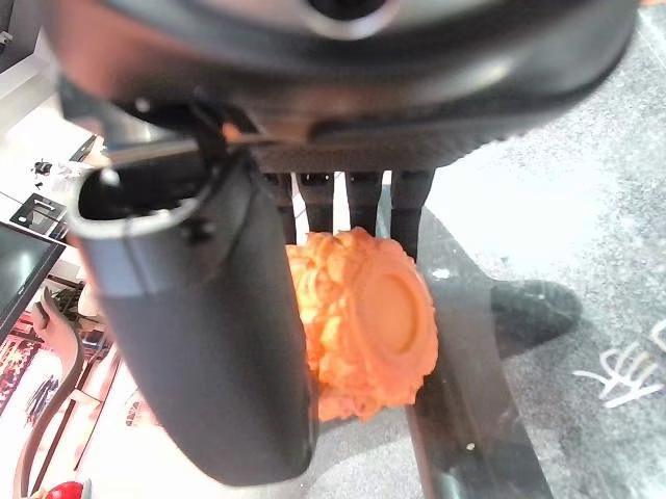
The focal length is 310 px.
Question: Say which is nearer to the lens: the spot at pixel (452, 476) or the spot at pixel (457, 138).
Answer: The spot at pixel (457, 138).

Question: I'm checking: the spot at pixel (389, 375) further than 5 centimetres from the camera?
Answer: Yes.

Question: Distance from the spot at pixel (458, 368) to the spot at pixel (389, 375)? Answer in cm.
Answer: 5.6 centimetres.

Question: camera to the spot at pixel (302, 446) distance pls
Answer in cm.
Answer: 7.2 centimetres.

